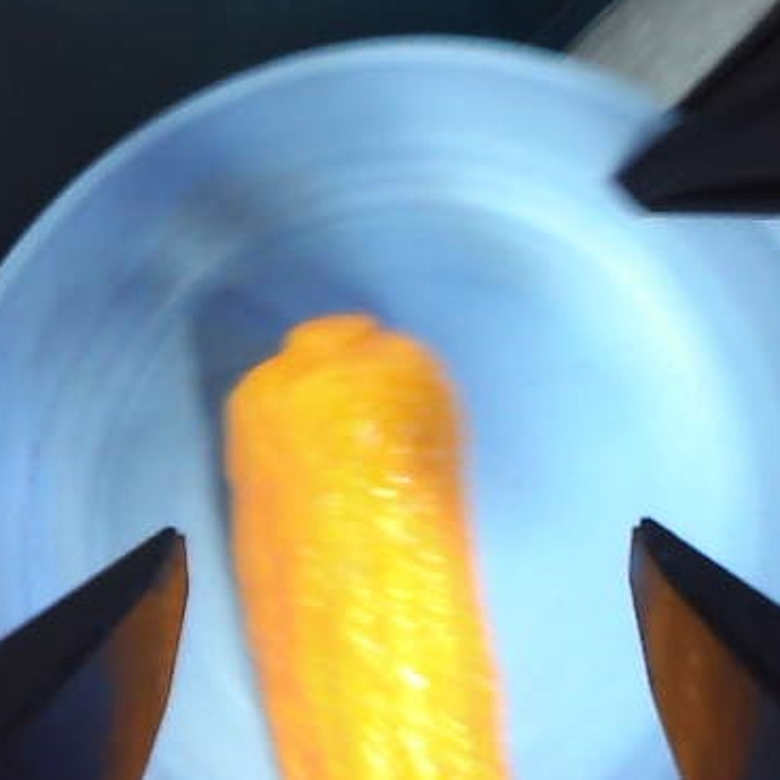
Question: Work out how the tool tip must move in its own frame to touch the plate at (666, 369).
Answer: 7.6 centimetres to the right; 4.5 centimetres down; 16.2 centimetres forward

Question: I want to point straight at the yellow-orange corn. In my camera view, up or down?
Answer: down

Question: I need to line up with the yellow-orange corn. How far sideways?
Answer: 0.2 centimetres to the left

